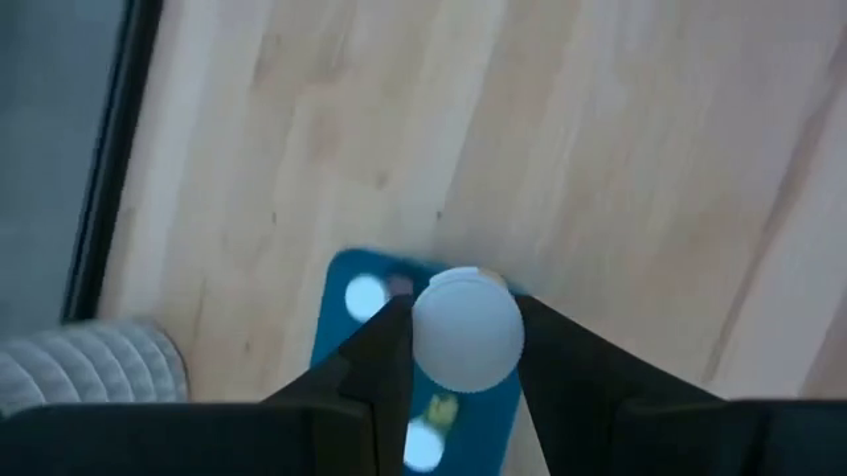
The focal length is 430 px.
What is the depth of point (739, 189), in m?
0.248
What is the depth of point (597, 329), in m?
0.274
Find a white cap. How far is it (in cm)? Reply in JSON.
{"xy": [466, 312], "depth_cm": 9.7}
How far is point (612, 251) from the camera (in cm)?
27.0
